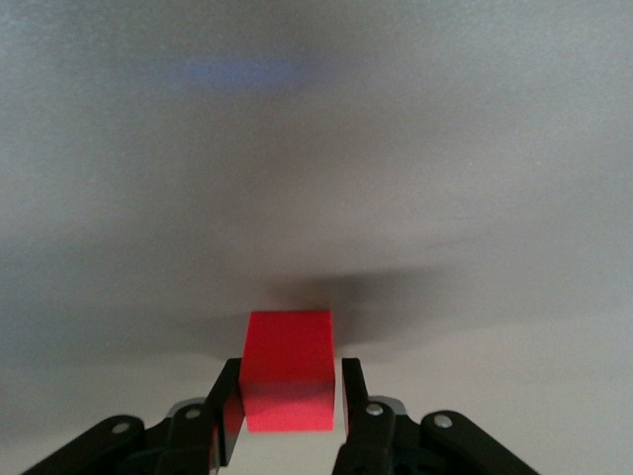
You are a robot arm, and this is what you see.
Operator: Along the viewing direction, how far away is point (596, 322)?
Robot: Around 0.171 m.
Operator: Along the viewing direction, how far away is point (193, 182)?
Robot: Around 0.130 m.
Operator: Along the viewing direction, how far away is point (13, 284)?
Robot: Around 0.153 m.
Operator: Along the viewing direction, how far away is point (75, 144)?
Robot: Around 0.121 m.
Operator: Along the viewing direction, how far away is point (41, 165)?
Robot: Around 0.125 m.
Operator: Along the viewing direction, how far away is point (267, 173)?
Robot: Around 0.128 m.
